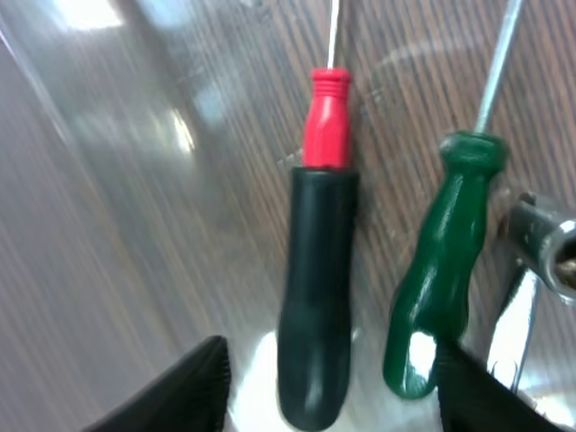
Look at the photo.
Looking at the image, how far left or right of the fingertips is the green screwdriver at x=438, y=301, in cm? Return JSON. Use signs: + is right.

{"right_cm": 2.6}

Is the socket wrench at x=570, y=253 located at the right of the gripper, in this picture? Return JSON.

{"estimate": true}

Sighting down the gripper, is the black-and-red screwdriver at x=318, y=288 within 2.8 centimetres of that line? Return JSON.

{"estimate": true}

